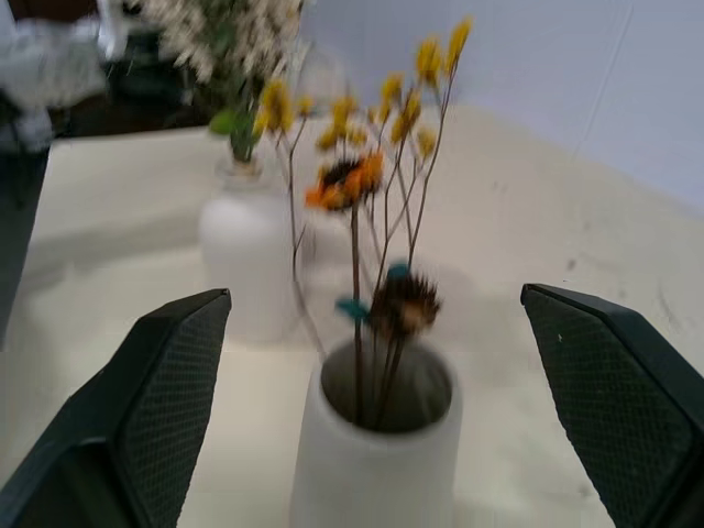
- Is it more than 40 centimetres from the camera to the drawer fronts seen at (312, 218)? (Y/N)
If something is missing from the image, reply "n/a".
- n/a
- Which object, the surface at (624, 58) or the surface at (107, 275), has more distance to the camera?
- The surface at (624, 58).
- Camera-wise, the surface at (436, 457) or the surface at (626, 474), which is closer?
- The surface at (626, 474).
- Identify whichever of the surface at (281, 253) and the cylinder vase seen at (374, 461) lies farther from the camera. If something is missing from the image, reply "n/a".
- The surface at (281, 253).
